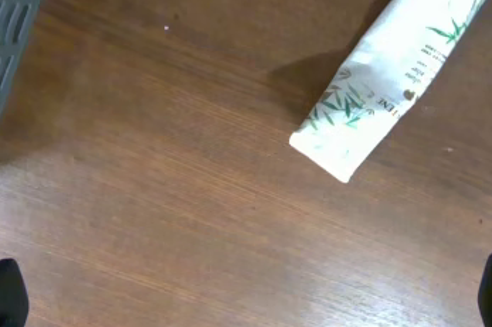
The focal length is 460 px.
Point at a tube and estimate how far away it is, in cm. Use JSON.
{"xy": [389, 70], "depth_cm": 33.7}
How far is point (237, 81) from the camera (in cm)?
36.0
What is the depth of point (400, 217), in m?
0.382
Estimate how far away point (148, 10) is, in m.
0.350
